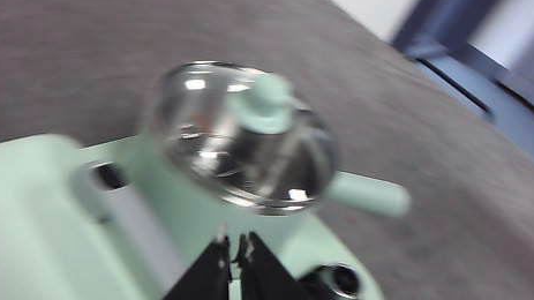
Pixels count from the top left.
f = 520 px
Measured at the fingertips, my distance to the lid is 29.6 centimetres.
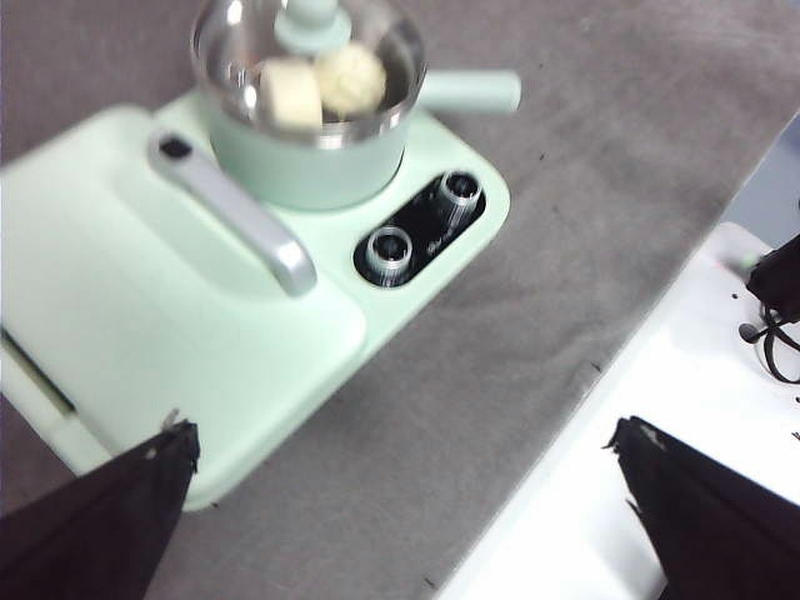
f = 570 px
Measured at the fingertips, my distance to the lid at 323,74 is 34.2 centimetres.
